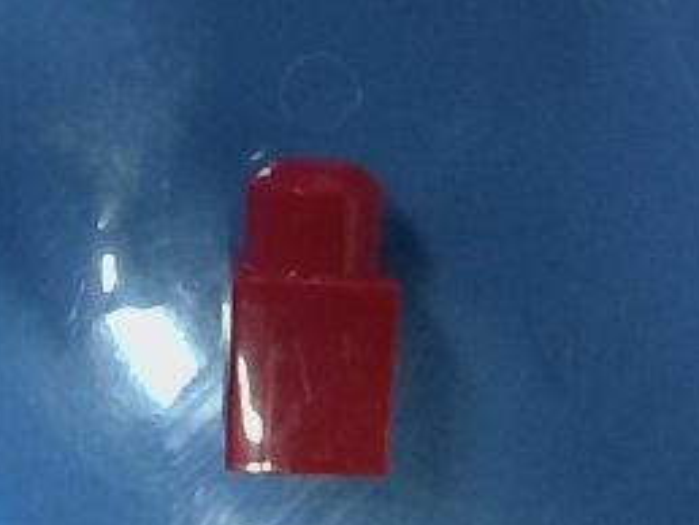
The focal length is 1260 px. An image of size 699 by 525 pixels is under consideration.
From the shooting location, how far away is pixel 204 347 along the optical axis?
261mm

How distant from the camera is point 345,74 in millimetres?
255

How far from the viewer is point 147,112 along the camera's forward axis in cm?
25.1

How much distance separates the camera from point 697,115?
0.265 metres

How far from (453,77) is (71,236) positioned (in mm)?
83

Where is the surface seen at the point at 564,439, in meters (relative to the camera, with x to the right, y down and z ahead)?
(0.045, 0.038, 0.273)

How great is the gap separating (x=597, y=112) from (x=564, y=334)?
4.6cm

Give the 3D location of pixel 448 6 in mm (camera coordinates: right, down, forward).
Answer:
(19, -50, 255)

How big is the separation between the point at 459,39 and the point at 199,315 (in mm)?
76

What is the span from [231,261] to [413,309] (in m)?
0.039

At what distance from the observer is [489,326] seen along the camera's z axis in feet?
0.875

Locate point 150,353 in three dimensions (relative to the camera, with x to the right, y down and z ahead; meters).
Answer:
(-0.042, 0.019, 0.260)

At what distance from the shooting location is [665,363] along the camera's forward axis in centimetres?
27.3

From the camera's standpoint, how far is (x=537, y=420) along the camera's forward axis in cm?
27.1

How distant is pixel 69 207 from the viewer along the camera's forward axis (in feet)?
0.828

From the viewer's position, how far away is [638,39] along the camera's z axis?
0.261 m

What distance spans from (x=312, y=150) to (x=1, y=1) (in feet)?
0.224

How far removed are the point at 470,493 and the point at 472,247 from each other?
54 mm
